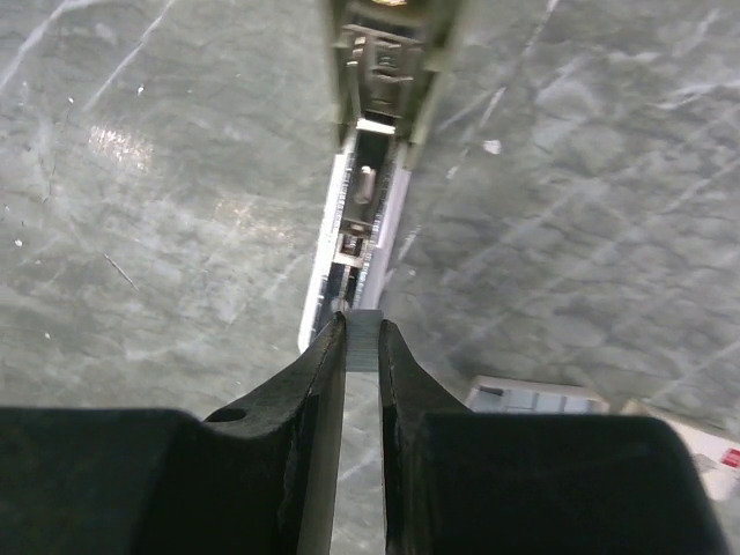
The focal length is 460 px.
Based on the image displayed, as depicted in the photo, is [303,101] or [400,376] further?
[303,101]

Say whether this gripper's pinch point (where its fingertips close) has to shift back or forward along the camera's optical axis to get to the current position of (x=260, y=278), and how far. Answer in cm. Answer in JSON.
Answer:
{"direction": "forward", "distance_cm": 5.2}

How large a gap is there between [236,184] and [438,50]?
0.125 metres

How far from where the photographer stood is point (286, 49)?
0.576ft

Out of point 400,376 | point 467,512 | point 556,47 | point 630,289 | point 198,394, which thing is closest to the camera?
point 467,512

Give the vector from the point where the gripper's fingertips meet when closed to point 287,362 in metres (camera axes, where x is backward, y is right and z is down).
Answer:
(-0.062, -0.037, 0.022)

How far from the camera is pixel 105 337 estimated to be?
8.30 inches

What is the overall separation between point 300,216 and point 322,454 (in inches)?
4.85

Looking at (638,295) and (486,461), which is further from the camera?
(638,295)

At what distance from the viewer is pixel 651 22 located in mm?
169

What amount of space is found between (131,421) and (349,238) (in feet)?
0.441

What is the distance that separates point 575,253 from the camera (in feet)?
0.636

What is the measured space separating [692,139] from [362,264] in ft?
0.463

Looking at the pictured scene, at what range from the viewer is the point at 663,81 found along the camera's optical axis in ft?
0.573

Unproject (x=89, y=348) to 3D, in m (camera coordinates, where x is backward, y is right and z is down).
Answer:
(-0.213, -0.136, 0.035)

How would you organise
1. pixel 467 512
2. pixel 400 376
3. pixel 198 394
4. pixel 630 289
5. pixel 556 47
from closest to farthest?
pixel 467 512
pixel 400 376
pixel 556 47
pixel 630 289
pixel 198 394

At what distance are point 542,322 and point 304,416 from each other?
15.4cm

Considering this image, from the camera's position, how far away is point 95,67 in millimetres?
179

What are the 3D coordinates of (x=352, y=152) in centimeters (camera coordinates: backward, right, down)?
(-14.5, -0.8, -3.9)

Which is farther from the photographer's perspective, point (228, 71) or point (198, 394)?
point (198, 394)

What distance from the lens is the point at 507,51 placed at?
0.569ft

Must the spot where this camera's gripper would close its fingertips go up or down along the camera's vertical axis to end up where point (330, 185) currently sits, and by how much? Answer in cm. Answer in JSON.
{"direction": "up", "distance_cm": 5.5}

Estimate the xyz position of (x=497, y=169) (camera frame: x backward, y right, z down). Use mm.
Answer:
(-185, 49, -43)

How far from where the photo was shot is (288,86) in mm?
179

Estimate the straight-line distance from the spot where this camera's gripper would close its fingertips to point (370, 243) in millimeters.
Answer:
35

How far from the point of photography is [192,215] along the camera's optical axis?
0.637ft

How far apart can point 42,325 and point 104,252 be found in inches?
1.98
